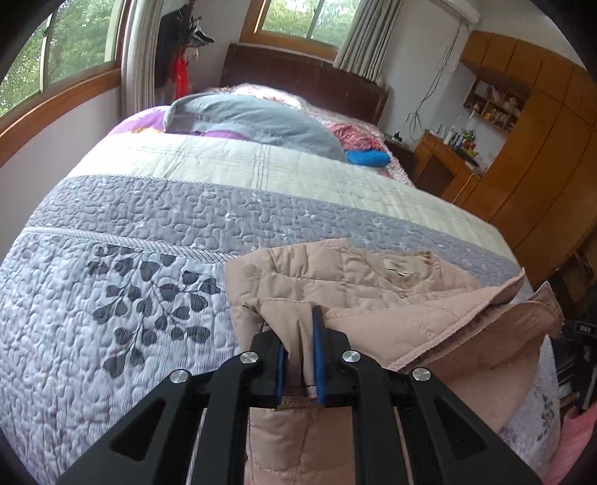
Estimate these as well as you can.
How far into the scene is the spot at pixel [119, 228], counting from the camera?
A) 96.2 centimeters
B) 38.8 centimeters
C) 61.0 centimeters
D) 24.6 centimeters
D
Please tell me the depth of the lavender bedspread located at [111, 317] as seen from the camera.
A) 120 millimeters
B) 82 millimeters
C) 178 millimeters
C
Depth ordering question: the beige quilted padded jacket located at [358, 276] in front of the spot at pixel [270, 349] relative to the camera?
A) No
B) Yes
A
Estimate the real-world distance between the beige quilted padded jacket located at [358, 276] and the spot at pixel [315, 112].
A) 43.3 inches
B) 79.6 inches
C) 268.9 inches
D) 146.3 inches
B
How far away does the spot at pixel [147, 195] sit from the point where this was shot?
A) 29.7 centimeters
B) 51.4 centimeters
A
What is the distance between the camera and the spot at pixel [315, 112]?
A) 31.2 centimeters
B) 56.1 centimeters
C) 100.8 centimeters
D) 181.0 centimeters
D
